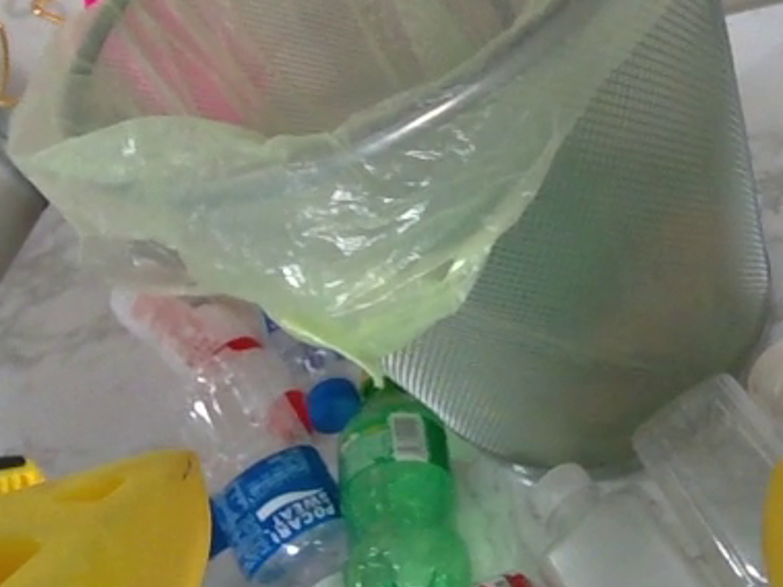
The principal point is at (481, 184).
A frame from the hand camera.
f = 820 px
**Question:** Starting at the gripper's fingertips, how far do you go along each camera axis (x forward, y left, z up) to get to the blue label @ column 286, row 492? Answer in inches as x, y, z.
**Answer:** [13.0, 4.0, -4.9]

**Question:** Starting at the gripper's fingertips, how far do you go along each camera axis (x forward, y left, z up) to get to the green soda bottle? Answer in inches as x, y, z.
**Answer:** [11.1, 1.3, -5.6]

